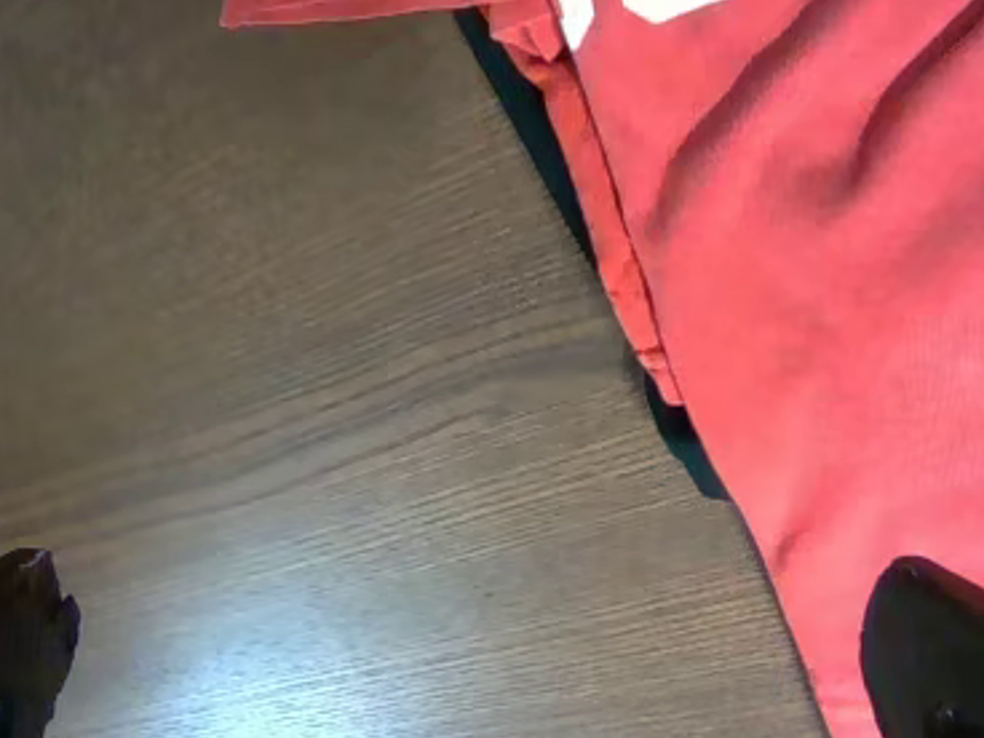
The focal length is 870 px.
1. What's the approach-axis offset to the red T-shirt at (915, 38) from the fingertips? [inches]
4.1
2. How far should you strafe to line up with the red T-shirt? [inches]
3.5 right
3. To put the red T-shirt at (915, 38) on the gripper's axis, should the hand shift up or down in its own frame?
up
